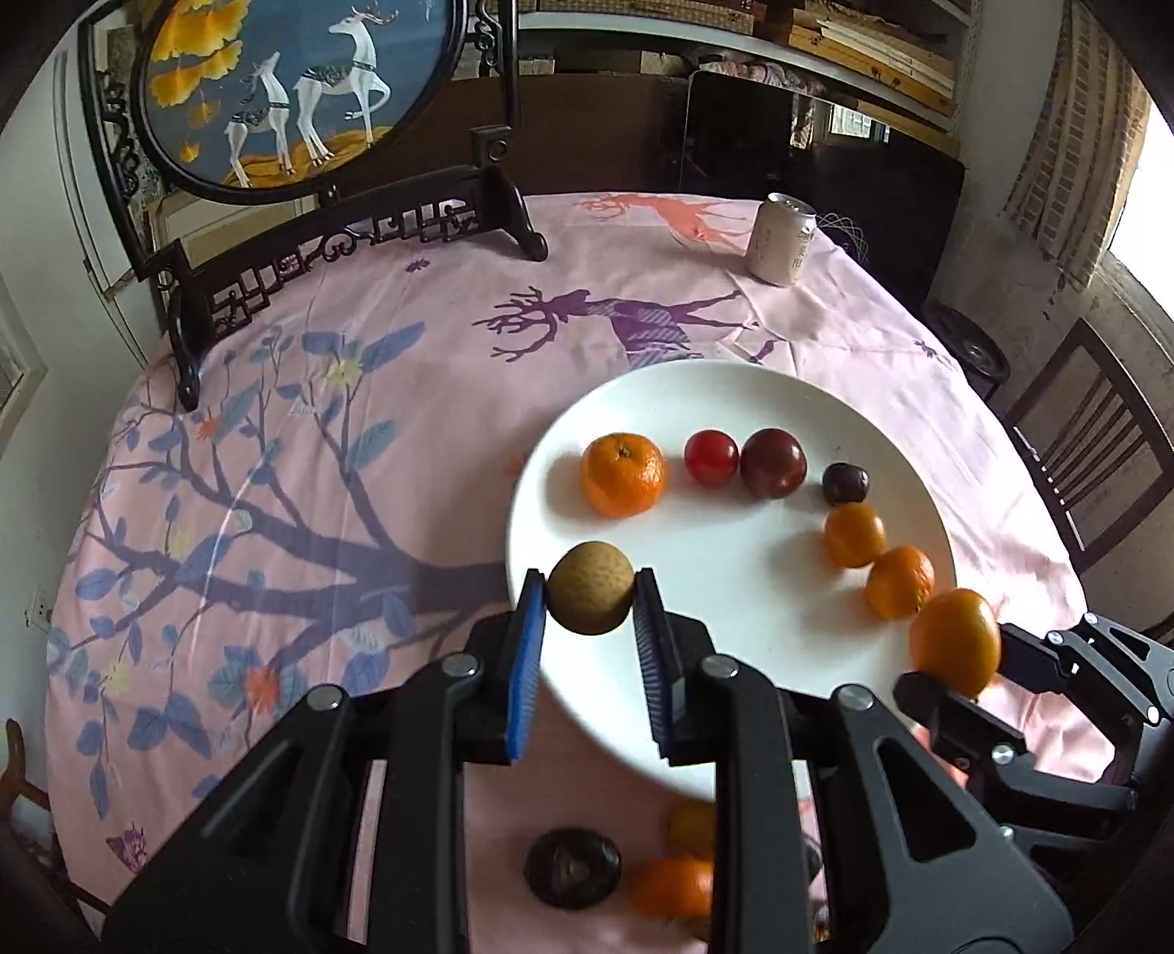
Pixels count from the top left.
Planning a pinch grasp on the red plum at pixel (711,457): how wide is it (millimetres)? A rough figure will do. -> about 33 mm
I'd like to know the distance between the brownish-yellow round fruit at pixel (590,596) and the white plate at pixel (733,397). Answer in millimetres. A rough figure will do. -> about 210 mm
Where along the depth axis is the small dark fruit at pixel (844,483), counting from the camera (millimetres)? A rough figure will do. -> about 235 mm
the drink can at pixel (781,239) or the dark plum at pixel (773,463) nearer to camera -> the dark plum
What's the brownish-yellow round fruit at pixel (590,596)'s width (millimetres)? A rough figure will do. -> about 23 mm
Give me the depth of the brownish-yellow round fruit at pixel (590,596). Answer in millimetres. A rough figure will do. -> about 113 mm
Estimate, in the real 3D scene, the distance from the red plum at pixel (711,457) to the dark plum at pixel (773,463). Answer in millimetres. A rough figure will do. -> about 35 mm
